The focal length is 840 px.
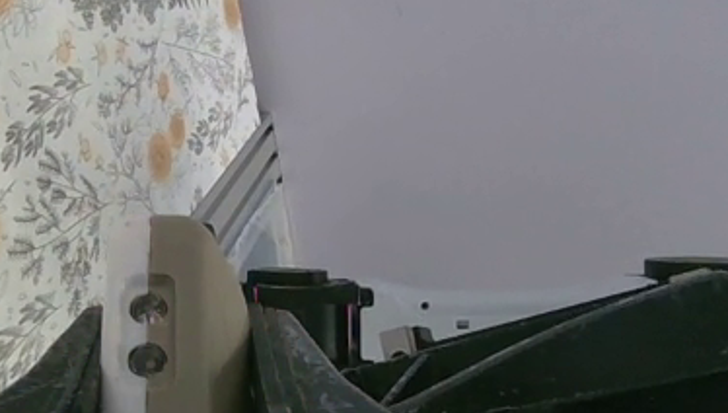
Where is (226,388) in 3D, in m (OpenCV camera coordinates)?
(-0.019, 0.025, 0.113)

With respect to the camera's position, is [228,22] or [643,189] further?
[643,189]

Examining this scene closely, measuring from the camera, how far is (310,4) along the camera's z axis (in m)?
0.812

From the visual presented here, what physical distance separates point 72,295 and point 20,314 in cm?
5.7

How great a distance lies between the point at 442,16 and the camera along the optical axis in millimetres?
799

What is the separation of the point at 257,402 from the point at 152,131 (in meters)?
0.517

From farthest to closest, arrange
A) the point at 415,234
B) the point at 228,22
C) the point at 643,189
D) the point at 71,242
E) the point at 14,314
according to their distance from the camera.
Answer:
the point at 415,234
the point at 643,189
the point at 228,22
the point at 71,242
the point at 14,314

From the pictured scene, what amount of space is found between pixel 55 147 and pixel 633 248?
593mm

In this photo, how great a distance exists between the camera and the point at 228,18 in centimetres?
77.1

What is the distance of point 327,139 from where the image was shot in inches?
34.46

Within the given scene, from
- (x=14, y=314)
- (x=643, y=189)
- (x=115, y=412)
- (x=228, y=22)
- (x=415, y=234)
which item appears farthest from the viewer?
(x=415, y=234)

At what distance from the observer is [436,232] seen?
2.972 ft

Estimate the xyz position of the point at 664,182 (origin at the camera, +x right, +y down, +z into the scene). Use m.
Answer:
(0.272, -0.022, 0.838)

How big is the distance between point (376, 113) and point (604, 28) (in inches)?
8.54

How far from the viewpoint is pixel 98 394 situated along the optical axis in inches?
3.96

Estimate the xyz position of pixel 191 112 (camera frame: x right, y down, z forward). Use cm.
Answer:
(-14.2, -7.8, 67.8)

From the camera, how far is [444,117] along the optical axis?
0.845 m

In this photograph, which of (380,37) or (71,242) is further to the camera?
(380,37)

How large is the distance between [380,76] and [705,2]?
0.915ft

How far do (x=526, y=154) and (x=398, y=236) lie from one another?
15.9 centimetres

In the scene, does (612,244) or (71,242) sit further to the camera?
(612,244)

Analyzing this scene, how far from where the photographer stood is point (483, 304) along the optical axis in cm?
89.1

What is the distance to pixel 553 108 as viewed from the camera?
822mm
